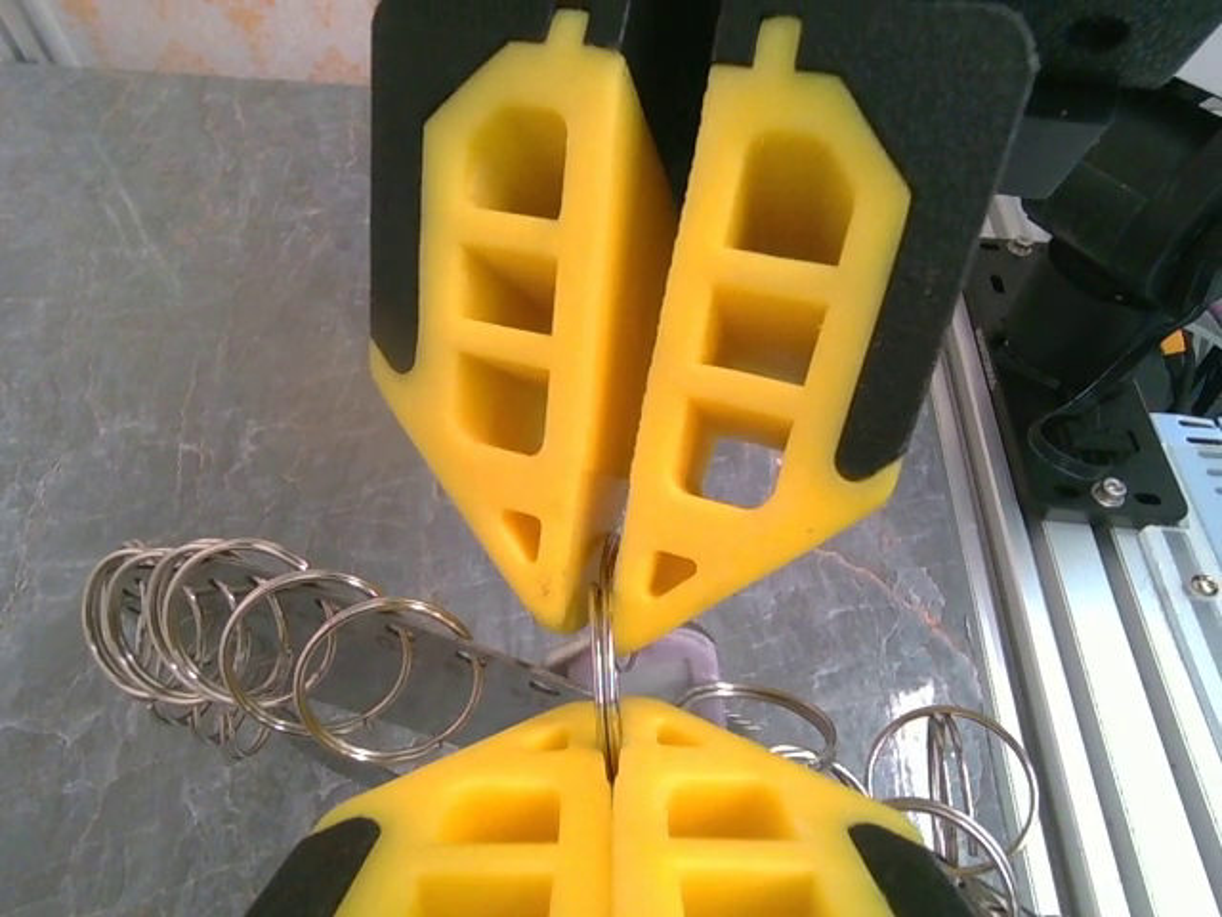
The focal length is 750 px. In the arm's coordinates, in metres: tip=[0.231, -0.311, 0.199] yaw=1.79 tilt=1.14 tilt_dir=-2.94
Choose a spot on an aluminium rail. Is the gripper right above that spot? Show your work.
Aluminium rail: at (1127, 574)
Going straight down, the gripper lands at: (611, 738)
Offset right in the image ≈ 0.228 m
Offset up in the image ≈ 0.135 m
Image right, in the arm's axes = (cos(yaw), sin(yaw)) = (cos(1.79), sin(1.79)) = (-0.217, 0.976)
Image up, in the arm's axes = (-sin(yaw), cos(yaw)) = (-0.976, -0.217)
Move = offset right × image right + offset up × image up = 0.228 × (-0.217, 0.976) + 0.135 × (-0.976, -0.217) = (-0.181, 0.193) m
Goal = tip + move = (0.231, -0.311) + (-0.181, 0.193) = (0.050, -0.118) m
Distance to move = √((-0.181)² + 0.193²) = 0.265 m
Lined up (within 0.02 m)? 0.265 ≥ 0.02, so no
